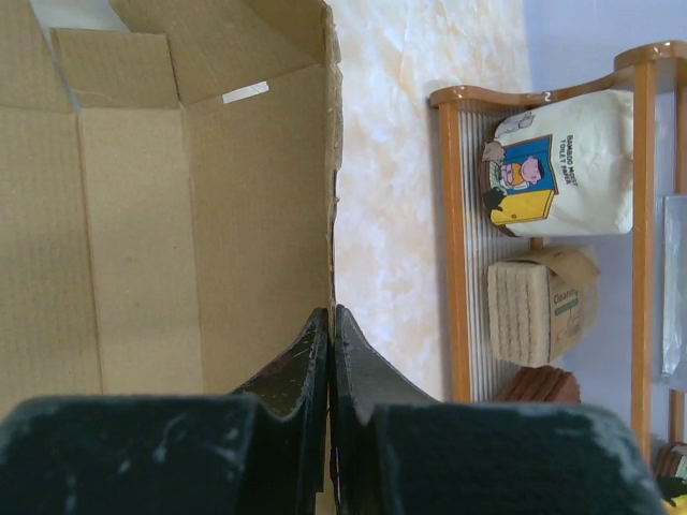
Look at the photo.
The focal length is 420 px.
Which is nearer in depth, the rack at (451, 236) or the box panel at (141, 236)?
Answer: The box panel.
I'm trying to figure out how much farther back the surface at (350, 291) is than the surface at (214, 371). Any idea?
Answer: About 11.1 centimeters.
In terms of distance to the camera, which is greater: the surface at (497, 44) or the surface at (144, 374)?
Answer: The surface at (497, 44).
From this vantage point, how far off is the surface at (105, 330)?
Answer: About 19.2 centimeters.
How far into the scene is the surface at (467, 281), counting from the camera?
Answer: About 40.1 centimeters.
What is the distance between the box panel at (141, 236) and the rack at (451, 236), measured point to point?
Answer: About 26.2 centimeters.
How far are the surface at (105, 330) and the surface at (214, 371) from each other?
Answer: About 5.4 centimeters.
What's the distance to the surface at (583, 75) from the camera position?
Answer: About 48.8 centimeters.
